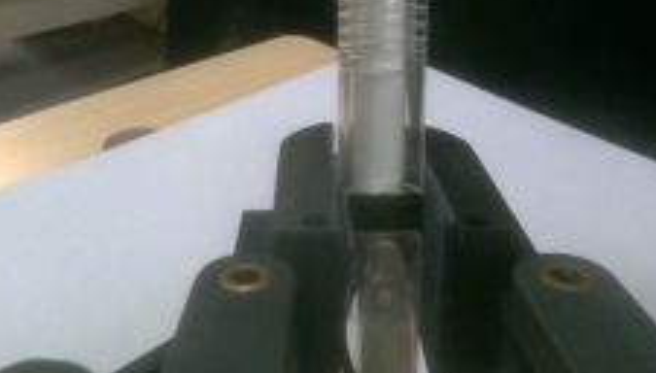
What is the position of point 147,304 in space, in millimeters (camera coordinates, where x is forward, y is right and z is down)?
(293, -84, 54)

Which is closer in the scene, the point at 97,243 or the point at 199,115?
the point at 97,243

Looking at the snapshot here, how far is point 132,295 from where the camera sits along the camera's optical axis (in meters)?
0.296

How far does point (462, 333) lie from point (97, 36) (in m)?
2.079

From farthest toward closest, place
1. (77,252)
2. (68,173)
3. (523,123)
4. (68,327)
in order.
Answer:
1. (523,123)
2. (68,173)
3. (77,252)
4. (68,327)

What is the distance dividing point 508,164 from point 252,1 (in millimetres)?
1047

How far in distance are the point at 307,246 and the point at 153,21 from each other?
208.1cm

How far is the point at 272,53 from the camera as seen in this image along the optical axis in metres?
0.586

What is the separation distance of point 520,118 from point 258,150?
8.40 inches

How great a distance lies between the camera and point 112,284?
0.300 metres

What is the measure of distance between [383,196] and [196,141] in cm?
34.1

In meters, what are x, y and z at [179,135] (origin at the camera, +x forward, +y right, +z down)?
(0.415, -0.099, -0.034)

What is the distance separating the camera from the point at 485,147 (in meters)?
0.449

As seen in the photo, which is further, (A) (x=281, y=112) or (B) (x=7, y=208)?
(A) (x=281, y=112)

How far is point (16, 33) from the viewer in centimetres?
150.6

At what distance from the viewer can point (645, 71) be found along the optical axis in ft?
2.091

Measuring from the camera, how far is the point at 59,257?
30.9 cm

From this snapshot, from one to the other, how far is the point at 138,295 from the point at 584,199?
279mm

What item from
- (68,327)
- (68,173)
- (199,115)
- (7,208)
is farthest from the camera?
(199,115)

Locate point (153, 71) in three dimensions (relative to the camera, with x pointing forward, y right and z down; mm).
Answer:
(1810, -512, -337)

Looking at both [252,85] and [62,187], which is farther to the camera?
[252,85]

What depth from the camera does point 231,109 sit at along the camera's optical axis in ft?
1.486

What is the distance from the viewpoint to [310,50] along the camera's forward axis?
0.605 m
